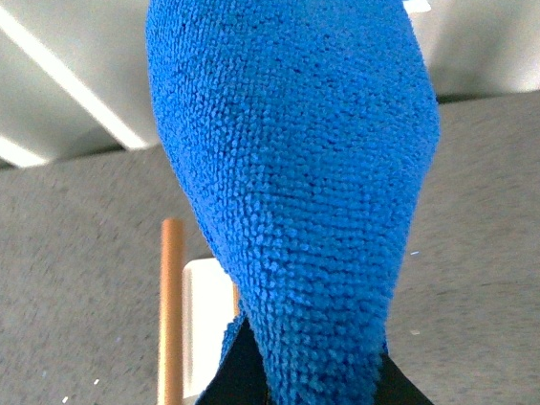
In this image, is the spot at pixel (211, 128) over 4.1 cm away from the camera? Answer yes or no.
Yes.
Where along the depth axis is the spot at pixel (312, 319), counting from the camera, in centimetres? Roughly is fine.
Roughly 6 cm.
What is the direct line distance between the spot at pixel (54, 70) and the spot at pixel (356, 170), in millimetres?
I'd say 326 mm.
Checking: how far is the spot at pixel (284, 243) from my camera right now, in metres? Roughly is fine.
Depth: 0.07 m.
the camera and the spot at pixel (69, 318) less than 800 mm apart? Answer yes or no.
Yes.
